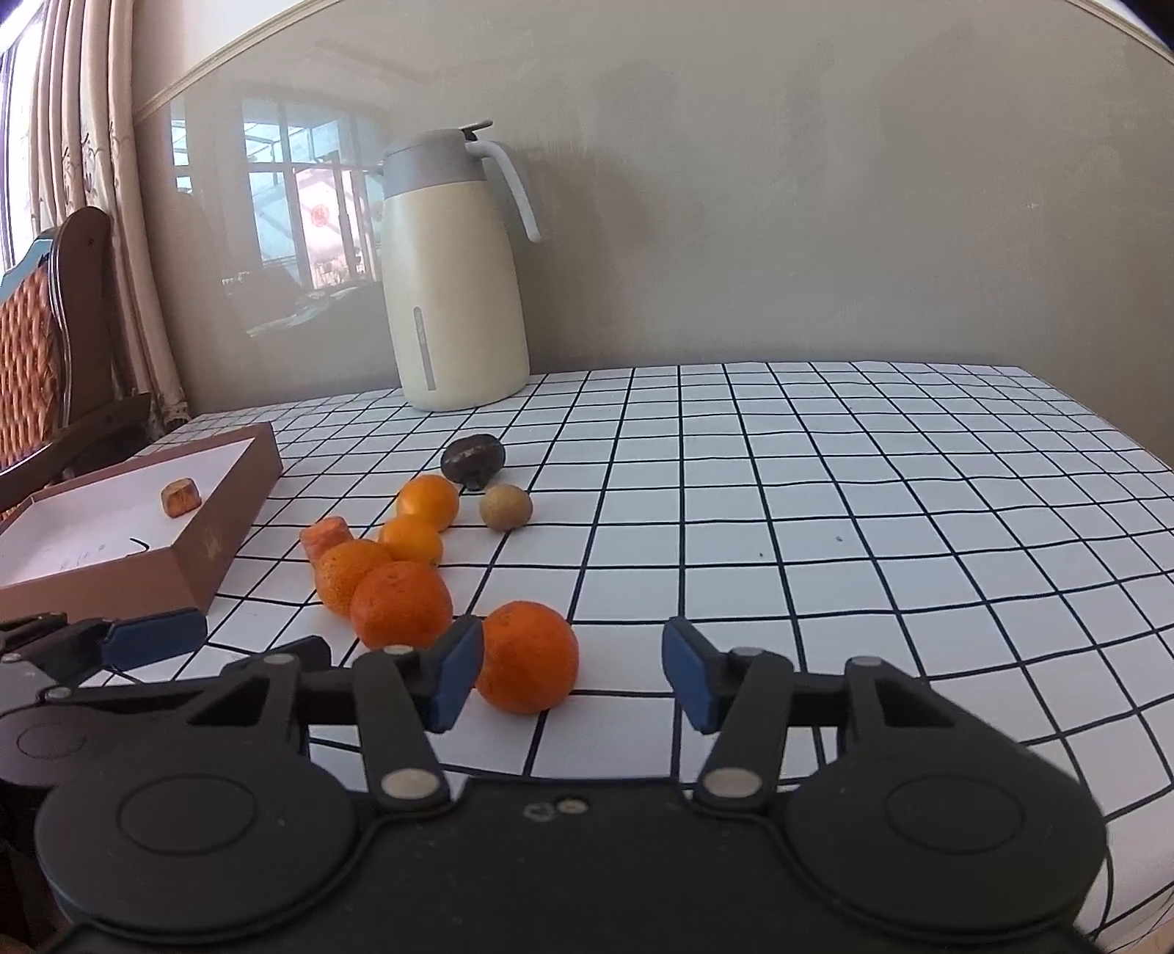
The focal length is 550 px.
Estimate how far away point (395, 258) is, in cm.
44.6
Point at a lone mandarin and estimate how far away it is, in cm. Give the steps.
Pixel: (530, 656)
Endpoints: (523, 715), (534, 602)
Apparent span = sqrt((534 - 523)**2 + (715 - 602)**2) = 114 px
Physical span ~ 3.8 cm
Distance = focal length * physical span / apparent span = 550 * 3.8 / 114 = 18.3 cm
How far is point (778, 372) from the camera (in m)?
0.49
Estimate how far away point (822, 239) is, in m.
0.48
